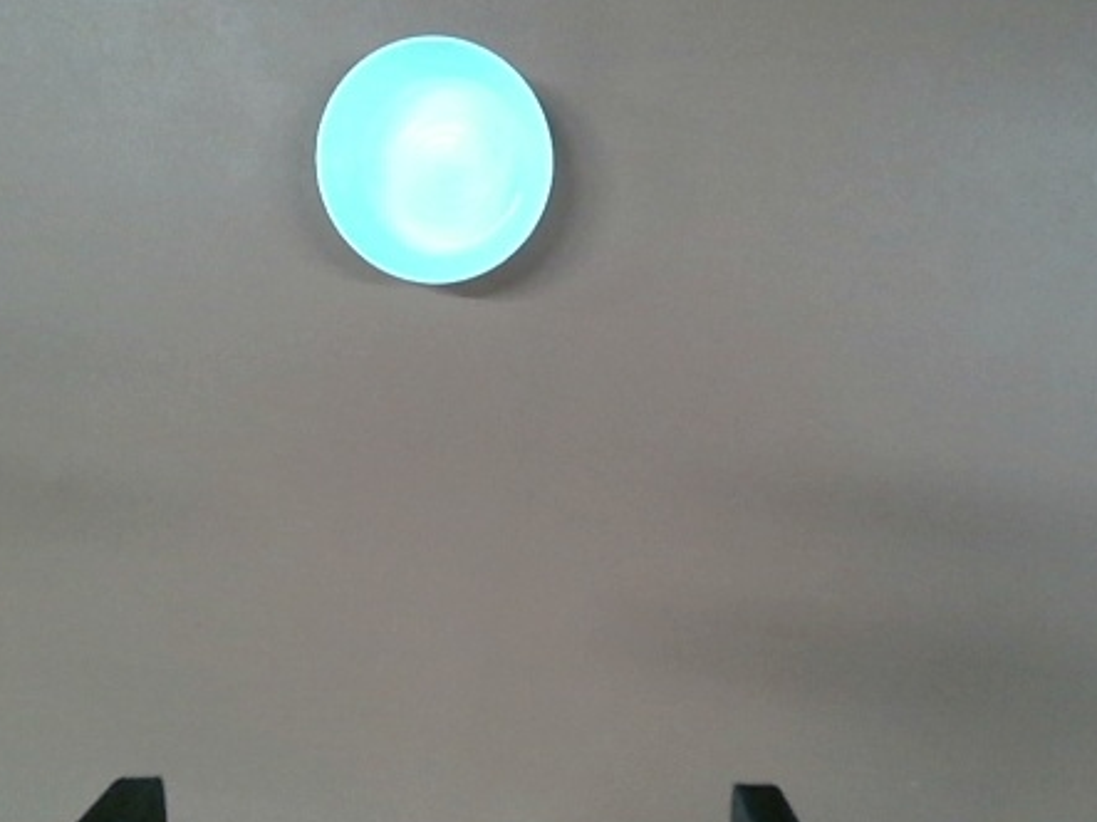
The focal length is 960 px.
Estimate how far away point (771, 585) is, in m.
0.560
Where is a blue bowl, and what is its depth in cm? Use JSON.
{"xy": [434, 144], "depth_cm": 51.2}
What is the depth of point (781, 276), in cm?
52.1
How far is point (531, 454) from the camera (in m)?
0.553
